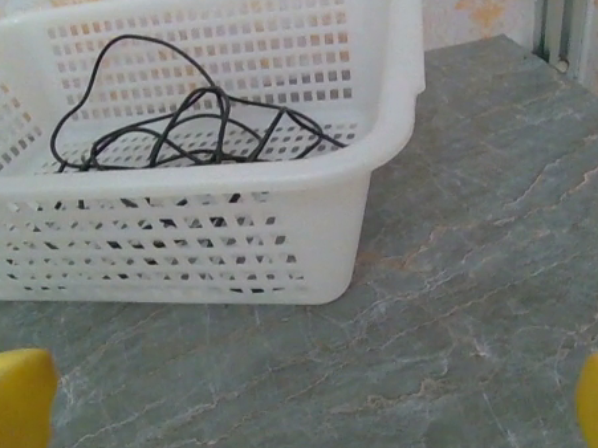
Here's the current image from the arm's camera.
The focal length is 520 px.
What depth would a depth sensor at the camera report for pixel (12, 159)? 402 mm.
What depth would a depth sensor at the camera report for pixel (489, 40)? 480 mm.
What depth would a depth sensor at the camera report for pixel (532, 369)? 212 mm.
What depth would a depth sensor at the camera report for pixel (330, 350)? 238 mm.
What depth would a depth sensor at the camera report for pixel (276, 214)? 186 mm.
